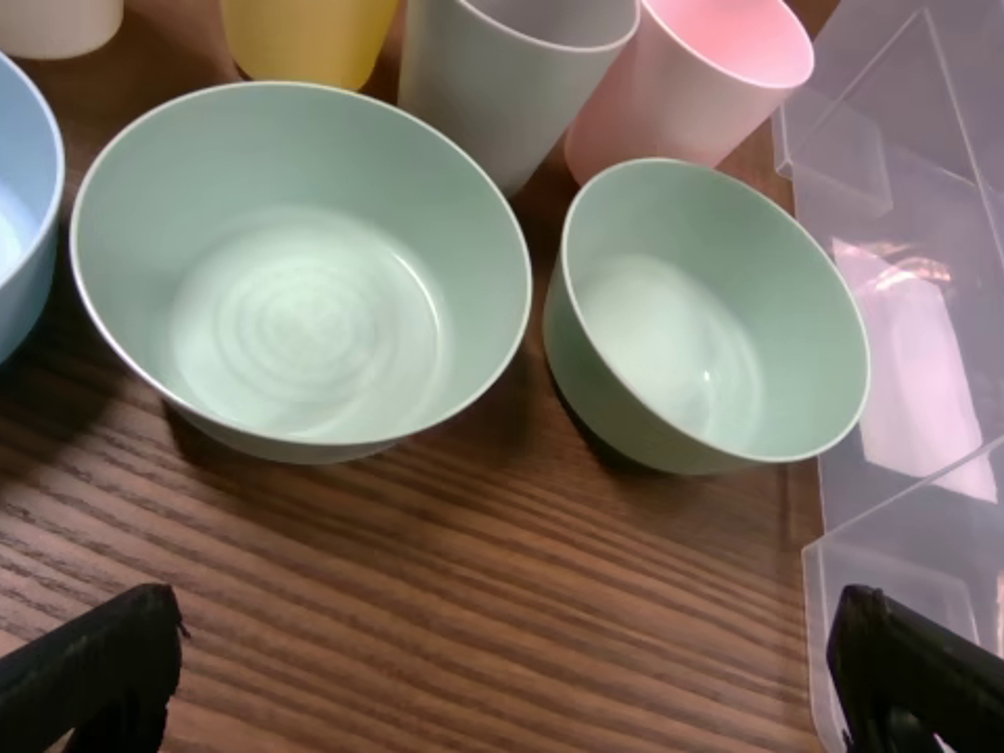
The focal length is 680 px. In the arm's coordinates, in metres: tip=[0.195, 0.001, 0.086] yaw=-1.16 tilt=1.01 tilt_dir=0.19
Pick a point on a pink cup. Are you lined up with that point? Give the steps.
Pink cup: at (720, 40)
Going straight down, the gripper lands at: (380, 684)
Offset right in the image ≈ 0.100 m
Offset up in the image ≈ 0.232 m
Image right, in the arm's axes = (cos(yaw), sin(yaw)) = (cos(-1.16), sin(-1.16)) = (0.399, -0.917)
Image up, in the arm's axes = (-sin(yaw), cos(yaw)) = (0.917, 0.399)
Move = offset right · image right + offset up · image up = 0.100 · (0.399, -0.917) + 0.232 · (0.917, 0.399) = (0.253, 0.001) m
New position = tip + move = (0.195, 0.001) + (0.253, 0.001) = (0.448, 0.002) m
Length of the move = √(0.253² + 0.001²) = 0.253 m
Lined up (within 0.02 m)? 0.253 ≥ 0.02, so no
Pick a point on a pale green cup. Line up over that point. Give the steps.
Pale green cup: at (710, 362)
Going straight down, the gripper lands at: (380, 684)
Offset right in the image ≈ 0.119 m
Offset up in the image ≈ 0.122 m
Image right, in the arm's axes = (cos(yaw), sin(yaw)) = (cos(-1.16), sin(-1.16)) = (0.399, -0.917)
Image up, in the arm's axes = (-sin(yaw), cos(yaw)) = (0.917, 0.399)
Move = offset right · image right + offset up · image up = 0.119 · (0.399, -0.917) + 0.122 · (0.917, 0.399) = (0.159, -0.060) m
New position = tip + move = (0.195, 0.001) + (0.159, -0.060) = (0.354, -0.059) m
Length of the move = √(0.159² + (-0.060)²) = 0.170 m
Lined up to begin with (within 0.02 m)? 0.170 ≥ 0.02, so no
